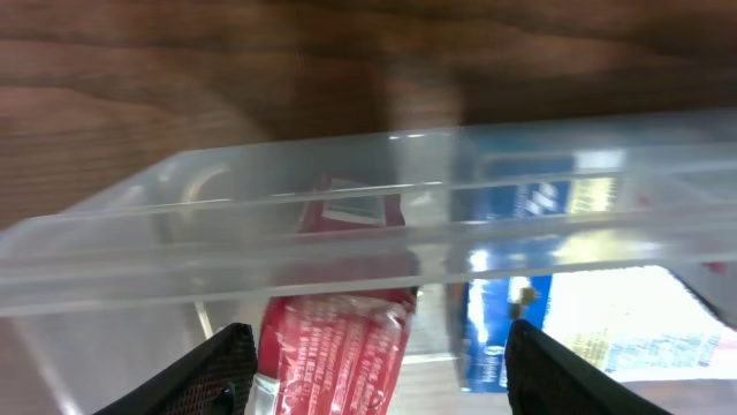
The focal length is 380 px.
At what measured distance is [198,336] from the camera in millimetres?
171

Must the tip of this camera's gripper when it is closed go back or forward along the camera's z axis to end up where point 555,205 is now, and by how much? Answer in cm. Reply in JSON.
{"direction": "forward", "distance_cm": 2.4}

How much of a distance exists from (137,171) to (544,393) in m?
0.152

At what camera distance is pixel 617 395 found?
0.061 meters

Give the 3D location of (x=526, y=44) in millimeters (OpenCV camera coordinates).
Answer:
(53, -56, 127)

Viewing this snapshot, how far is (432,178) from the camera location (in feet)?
0.473

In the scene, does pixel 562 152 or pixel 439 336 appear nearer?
pixel 562 152

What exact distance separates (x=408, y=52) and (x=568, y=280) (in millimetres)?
98

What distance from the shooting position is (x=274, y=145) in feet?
0.457

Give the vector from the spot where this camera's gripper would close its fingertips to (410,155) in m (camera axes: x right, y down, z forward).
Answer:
(0.016, -0.054, 0.046)

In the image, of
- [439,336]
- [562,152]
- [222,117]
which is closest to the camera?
[562,152]

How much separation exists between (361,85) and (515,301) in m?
0.095

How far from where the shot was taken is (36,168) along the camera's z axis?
0.465ft

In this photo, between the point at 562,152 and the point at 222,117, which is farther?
the point at 222,117

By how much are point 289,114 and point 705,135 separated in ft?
0.479

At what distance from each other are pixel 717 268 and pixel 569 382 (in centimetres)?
4.9

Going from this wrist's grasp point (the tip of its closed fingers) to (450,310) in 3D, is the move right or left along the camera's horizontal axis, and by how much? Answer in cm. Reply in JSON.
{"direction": "right", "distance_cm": 3.6}

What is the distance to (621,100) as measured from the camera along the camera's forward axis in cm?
13.5

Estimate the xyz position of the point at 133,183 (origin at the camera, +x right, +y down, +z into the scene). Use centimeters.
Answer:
(-9.2, -0.9, 14.3)

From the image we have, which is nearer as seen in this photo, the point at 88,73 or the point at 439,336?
the point at 88,73

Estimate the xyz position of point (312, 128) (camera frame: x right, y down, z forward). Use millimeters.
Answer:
(-21, -29, 137)

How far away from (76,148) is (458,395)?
20.8cm

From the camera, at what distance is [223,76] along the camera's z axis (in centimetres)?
12.9

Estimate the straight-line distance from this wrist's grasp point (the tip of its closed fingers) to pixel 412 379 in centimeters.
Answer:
11.2

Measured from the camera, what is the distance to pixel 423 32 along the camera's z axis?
12.5 cm

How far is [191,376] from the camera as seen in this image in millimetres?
78

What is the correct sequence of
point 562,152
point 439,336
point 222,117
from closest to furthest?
point 562,152
point 222,117
point 439,336
